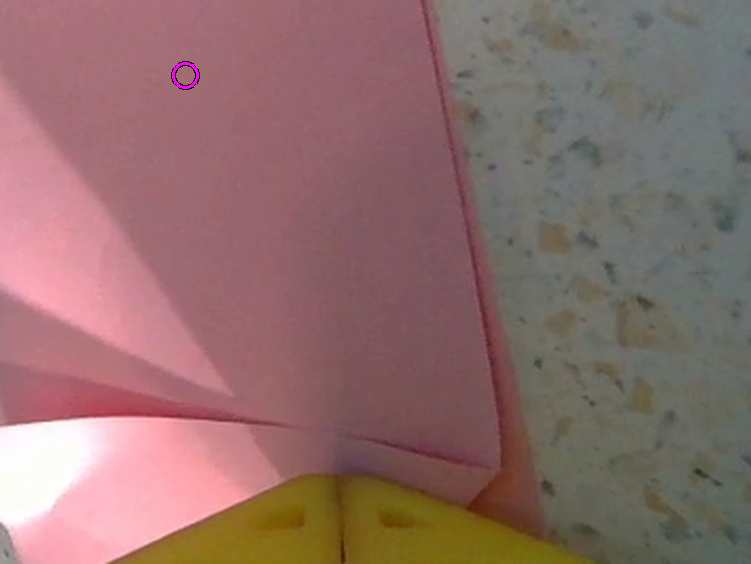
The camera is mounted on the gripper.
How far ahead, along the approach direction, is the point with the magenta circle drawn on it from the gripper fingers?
0.021 m along the approach axis.
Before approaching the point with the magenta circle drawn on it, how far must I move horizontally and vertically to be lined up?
Slide 0.018 m left and 0.045 m up.
